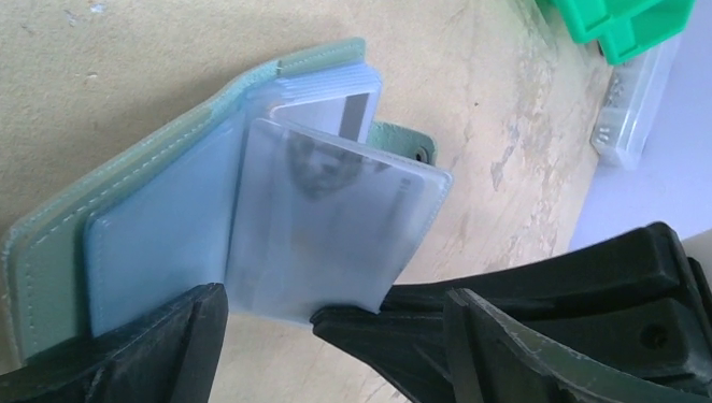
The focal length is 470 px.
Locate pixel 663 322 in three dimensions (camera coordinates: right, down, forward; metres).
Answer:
(0.090, 0.036, 0.134)

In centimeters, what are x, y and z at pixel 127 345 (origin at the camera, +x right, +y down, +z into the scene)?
(-4.5, 2.9, 9.0)

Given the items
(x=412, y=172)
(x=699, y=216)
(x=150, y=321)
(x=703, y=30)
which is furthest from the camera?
(x=703, y=30)

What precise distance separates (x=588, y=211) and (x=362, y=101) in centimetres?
64.0

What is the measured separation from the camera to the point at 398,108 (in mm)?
257

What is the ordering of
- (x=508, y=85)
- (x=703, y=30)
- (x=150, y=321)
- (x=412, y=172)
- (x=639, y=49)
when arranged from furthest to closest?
(x=703, y=30)
(x=639, y=49)
(x=508, y=85)
(x=412, y=172)
(x=150, y=321)

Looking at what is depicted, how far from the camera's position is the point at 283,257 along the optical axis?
163 mm

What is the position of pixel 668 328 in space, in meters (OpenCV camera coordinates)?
(0.091, 0.037, 0.132)

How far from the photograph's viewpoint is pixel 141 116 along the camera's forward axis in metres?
0.15

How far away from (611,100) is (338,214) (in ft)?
1.89

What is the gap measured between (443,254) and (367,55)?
7.08 inches

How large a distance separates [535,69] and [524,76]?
0.065 feet

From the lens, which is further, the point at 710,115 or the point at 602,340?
the point at 710,115

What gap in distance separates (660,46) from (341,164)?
0.63 metres

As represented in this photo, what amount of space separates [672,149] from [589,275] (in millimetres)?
646

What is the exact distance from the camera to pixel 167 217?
119 mm

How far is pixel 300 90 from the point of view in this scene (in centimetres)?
15.3

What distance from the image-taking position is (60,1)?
0.411ft

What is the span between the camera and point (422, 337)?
0.543 ft

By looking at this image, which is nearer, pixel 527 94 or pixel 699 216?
pixel 527 94

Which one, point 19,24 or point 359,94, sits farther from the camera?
point 359,94

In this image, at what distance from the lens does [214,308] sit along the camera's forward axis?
136 mm

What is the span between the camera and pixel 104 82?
0.14 meters
